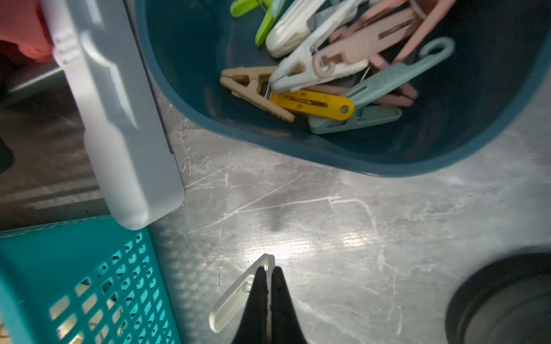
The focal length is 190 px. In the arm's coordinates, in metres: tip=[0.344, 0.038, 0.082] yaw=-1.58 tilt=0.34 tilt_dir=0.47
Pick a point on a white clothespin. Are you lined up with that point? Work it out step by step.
White clothespin: at (284, 81)
Going straight down, the gripper lands at: (284, 217)
Offset right in the picture ~ 0.002 m
Offset up in the picture ~ 0.094 m
Picture right, in the arm's axes = (cos(yaw), sin(yaw)) = (cos(-1.58), sin(-1.58)) = (-0.009, -1.000)
Picture up, in the arm's axes = (-sin(yaw), cos(yaw)) = (1.000, -0.009)
Move = offset right * picture right + offset up * picture up = 0.002 * (-0.009, -1.000) + 0.094 * (1.000, -0.009) = (0.094, -0.003) m
New position = tip + move = (0.344, 0.038) + (0.094, -0.003) = (0.438, 0.035) m
Length of the move = sqrt(0.094**2 + (-0.003)**2) = 0.094 m
Lined up (within 0.02 m)? 0.094 >= 0.02, so no
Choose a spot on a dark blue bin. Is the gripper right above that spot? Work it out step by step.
Dark blue bin: at (475, 91)
Going straight down, the gripper lands at: (284, 217)
Offset right in the picture ~ 0.087 m
Offset up in the picture ~ 0.084 m
Picture right, in the arm's axes = (cos(yaw), sin(yaw)) = (cos(-1.58), sin(-1.58)) = (-0.009, -1.000)
Picture up, in the arm's axes = (-sin(yaw), cos(yaw)) = (1.000, -0.009)
Move = offset right * picture right + offset up * picture up = 0.087 * (-0.009, -1.000) + 0.084 * (1.000, -0.009) = (0.083, -0.088) m
New position = tip + move = (0.344, 0.038) + (0.083, -0.088) = (0.427, -0.050) m
Length of the move = sqrt(0.083**2 + (-0.088)**2) = 0.121 m
Lined up (within 0.02 m)? 0.121 >= 0.02, so no
